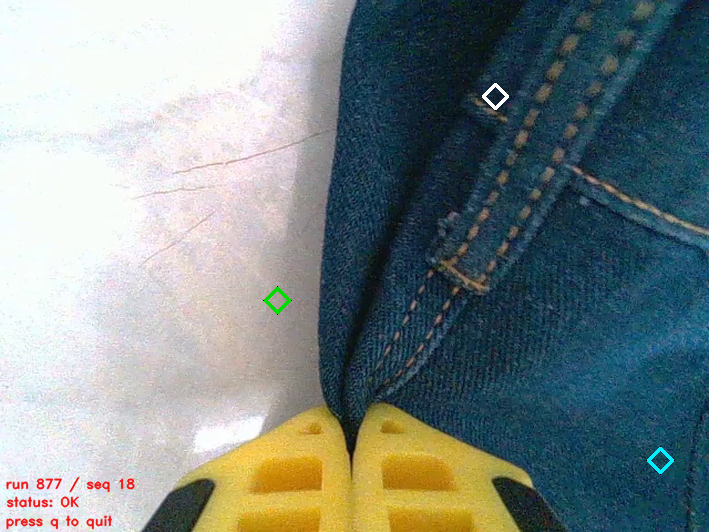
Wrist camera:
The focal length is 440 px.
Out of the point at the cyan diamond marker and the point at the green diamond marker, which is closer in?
the point at the green diamond marker
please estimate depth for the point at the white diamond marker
87 mm
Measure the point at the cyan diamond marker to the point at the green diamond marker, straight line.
119 mm
